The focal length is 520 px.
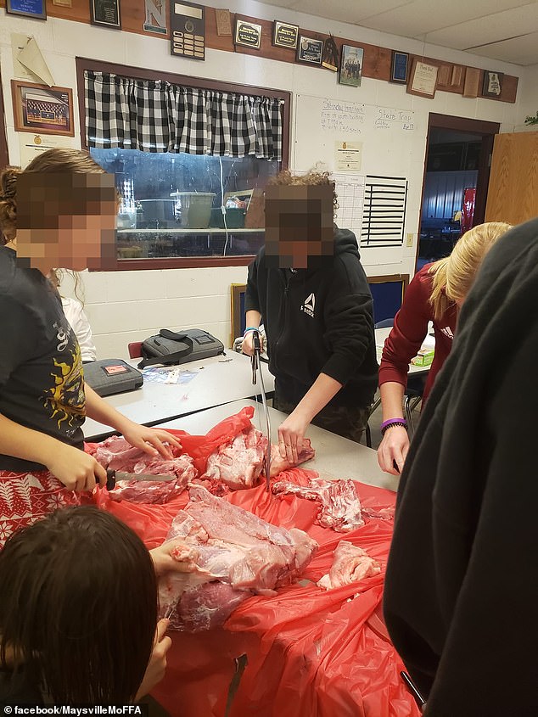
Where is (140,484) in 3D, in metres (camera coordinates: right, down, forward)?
(-0.37, 0.37, 1.52)

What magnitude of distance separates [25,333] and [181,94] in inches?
121

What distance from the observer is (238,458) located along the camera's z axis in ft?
5.31

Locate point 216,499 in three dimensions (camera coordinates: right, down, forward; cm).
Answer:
(-14, 38, 142)

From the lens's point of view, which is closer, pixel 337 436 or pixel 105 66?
pixel 337 436

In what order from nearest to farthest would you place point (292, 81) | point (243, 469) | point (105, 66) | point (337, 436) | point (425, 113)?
point (243, 469)
point (337, 436)
point (105, 66)
point (292, 81)
point (425, 113)

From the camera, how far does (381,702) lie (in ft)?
2.94

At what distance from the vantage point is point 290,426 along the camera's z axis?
1.57m

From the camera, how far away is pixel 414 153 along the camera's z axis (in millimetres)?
4789

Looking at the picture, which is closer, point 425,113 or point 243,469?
point 243,469

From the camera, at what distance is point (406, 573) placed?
52cm

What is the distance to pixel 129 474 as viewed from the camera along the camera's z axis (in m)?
1.47

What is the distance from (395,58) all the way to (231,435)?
405 cm

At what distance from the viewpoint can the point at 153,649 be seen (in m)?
0.94

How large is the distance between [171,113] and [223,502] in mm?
3044

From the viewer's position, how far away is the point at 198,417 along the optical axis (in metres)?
2.04

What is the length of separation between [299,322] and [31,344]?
1001 mm

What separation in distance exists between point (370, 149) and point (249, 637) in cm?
423

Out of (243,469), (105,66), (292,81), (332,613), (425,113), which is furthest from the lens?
(425,113)

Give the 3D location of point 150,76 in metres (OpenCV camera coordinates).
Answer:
(-0.78, -1.86, 3.46)

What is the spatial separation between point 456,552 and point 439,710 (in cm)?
15

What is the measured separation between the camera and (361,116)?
14.3 feet

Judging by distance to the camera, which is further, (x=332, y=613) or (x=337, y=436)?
(x=337, y=436)
